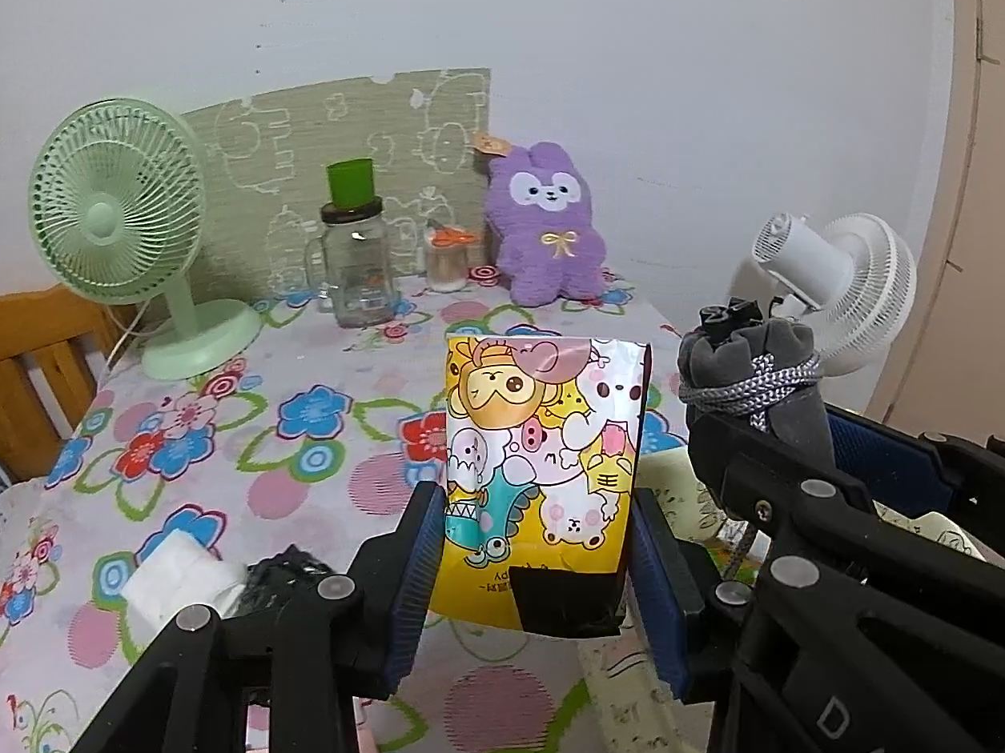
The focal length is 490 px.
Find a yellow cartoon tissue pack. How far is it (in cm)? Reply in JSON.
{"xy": [540, 414], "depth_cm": 11.1}
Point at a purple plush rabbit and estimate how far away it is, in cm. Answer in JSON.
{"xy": [536, 205], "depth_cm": 57.5}
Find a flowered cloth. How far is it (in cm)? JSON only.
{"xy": [305, 443], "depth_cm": 38.9}
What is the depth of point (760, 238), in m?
0.719
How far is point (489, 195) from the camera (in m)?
0.600
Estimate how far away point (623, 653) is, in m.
0.156
